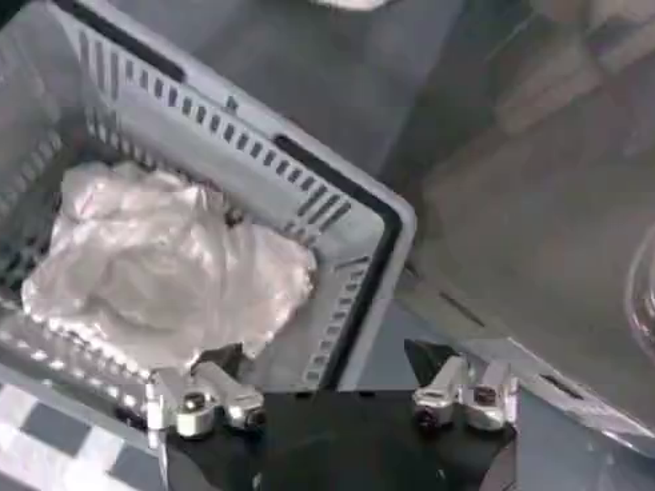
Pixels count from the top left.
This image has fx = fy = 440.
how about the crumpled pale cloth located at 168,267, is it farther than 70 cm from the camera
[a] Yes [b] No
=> [b]
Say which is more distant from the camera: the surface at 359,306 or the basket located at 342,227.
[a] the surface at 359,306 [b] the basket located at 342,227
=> [b]
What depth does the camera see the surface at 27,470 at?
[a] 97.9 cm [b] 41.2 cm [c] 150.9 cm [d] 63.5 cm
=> [b]
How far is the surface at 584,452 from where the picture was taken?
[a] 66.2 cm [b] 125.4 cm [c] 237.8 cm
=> [a]
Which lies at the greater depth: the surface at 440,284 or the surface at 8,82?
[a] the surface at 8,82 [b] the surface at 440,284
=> [b]
